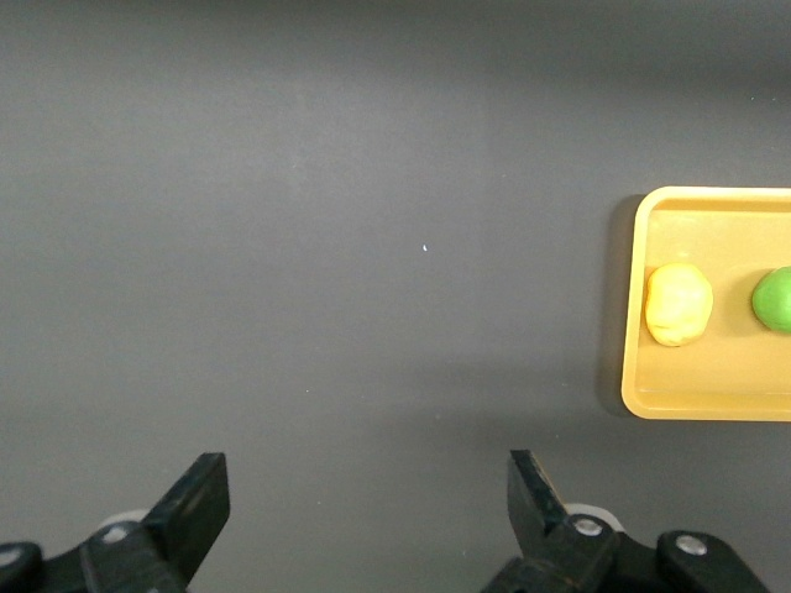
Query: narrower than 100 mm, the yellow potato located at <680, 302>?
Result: yes
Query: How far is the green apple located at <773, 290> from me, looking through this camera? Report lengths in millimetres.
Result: 523 mm
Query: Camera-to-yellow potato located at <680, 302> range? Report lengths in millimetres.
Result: 511 mm
